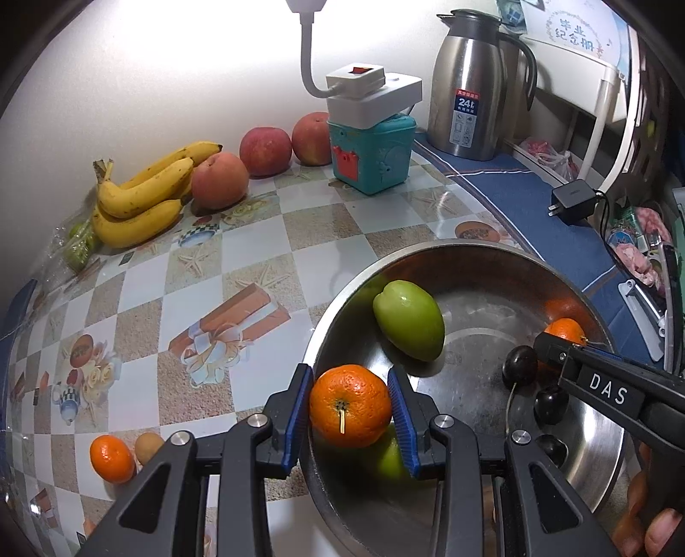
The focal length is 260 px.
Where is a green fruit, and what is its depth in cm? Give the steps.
Location: (409, 319)
Edge pixels: (382, 290), (442, 350)
Apparent span = √((442 - 382)² + (350 - 290)²) = 85 px
True span ≈ 5.2 cm
Depth = focal length × true span / apparent span = 260 × 5.2 / 85 = 15.9 cm
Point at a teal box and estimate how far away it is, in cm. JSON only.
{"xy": [370, 157], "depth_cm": 23.8}
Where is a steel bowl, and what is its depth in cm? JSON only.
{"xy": [342, 300], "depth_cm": 15.7}
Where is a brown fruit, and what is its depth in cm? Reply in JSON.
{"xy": [147, 448], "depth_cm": 11.2}
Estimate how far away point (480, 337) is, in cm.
17.4
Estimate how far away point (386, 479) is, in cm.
10.6
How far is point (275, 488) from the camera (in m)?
0.12
